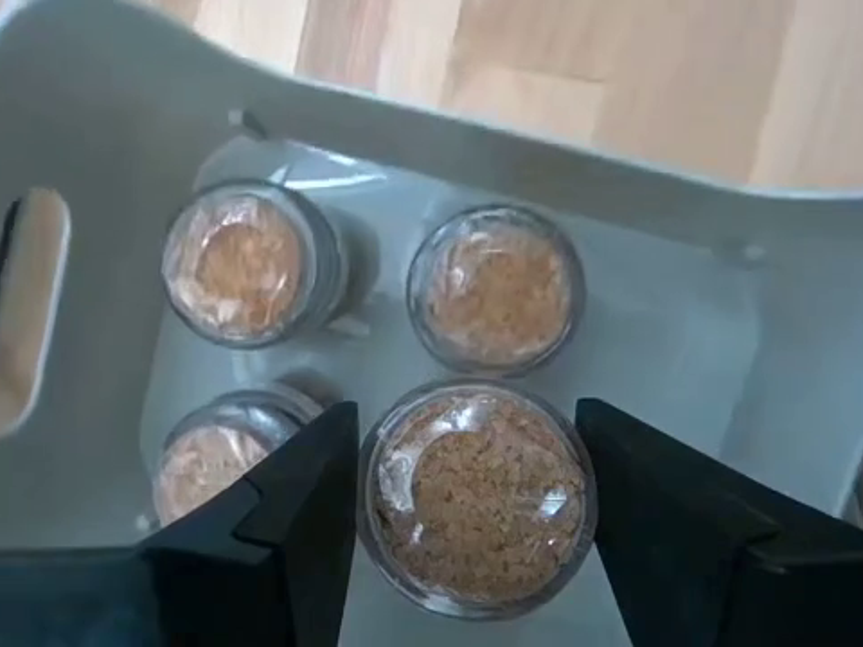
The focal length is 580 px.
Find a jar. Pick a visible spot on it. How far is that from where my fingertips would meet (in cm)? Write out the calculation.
Where the fingertips would meet: at (459, 431), depth ≈ 11.0 cm
Jar: at (479, 486), depth ≈ 8.5 cm
Ahead = object depth - fingertip depth = 8.5 - 11.0 = -2.5 cm
Right of the fingertips ≈ 0.1 cm
Down from the fingertips ≈ 0.4 cm
Distance = √(ahead² + right² + down²) = √((-2.5)² + 0.1² + 0.4²) = 2.5 cm
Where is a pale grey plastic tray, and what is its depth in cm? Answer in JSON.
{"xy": [779, 324], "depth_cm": 15.6}
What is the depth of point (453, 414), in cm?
8.7
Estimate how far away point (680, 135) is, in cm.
17.5
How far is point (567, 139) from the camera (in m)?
0.177
